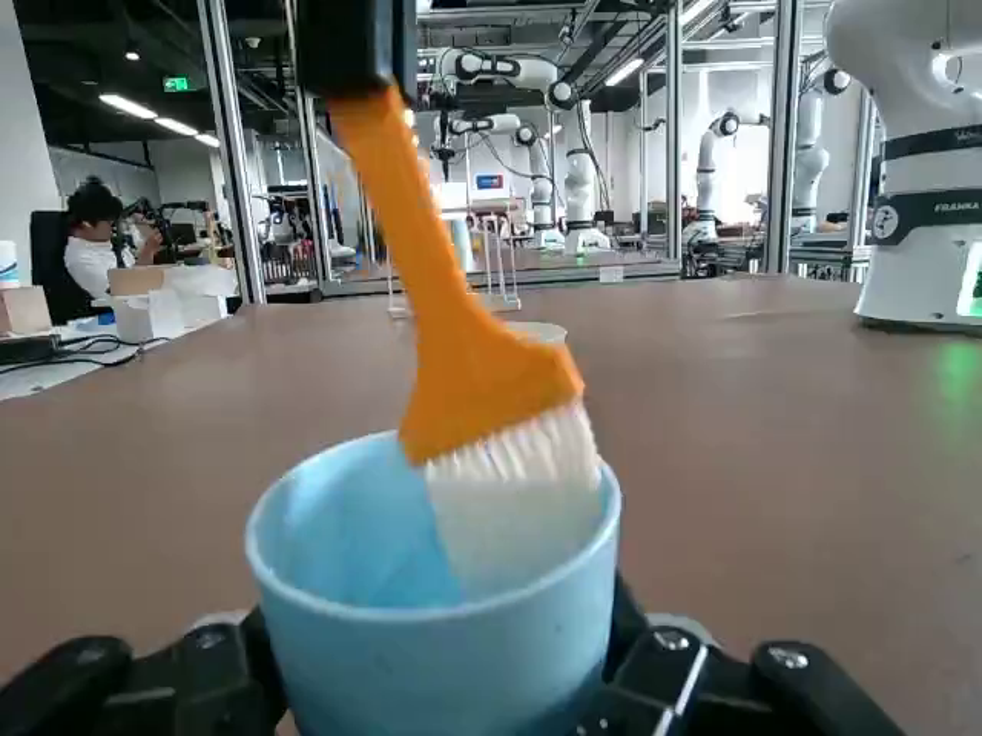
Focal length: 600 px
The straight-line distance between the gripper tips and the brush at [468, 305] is 3 inches.
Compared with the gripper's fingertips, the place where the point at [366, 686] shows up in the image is lower.
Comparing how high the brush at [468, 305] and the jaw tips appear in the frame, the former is higher.
